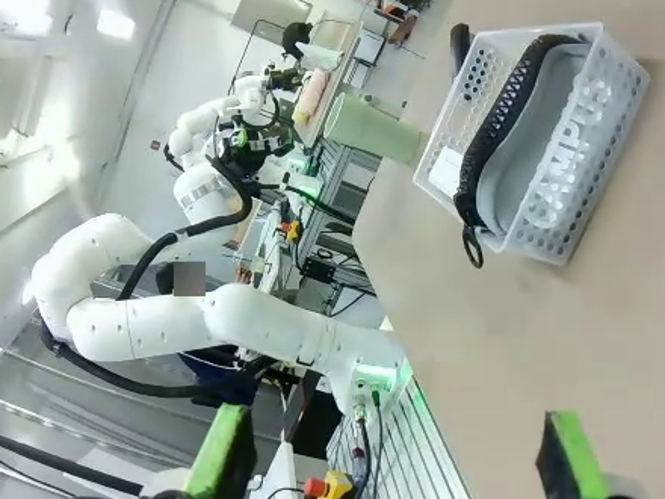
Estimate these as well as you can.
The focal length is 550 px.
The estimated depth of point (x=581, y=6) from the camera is 21 inches.
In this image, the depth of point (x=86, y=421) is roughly 131 inches.
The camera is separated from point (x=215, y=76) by 197 inches.
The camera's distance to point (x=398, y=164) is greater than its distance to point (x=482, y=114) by 14 inches.
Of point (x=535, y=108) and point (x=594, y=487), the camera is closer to point (x=594, y=487).
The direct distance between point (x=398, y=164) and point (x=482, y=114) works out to 15 inches.
